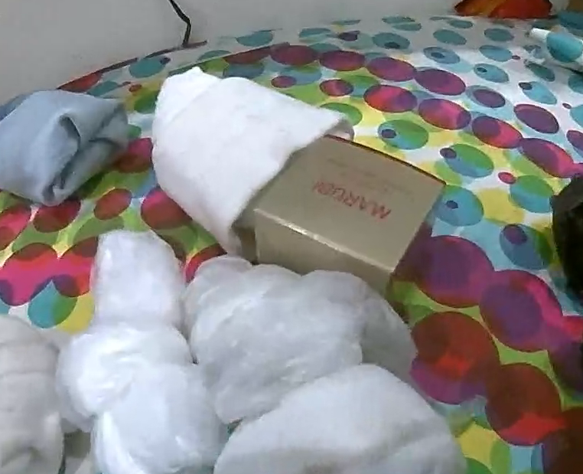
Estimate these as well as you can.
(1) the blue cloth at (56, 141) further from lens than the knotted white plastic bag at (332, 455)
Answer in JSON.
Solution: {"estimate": true}
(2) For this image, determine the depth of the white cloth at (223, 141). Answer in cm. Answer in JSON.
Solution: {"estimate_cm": 16.0}
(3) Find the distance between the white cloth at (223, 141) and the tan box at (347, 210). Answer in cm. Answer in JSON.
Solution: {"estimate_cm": 5.4}
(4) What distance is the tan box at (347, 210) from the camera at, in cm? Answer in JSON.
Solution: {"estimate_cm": 13.4}
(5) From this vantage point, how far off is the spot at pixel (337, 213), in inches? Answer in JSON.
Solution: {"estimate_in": 5.3}
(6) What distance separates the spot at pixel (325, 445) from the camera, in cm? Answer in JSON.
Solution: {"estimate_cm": 9.1}
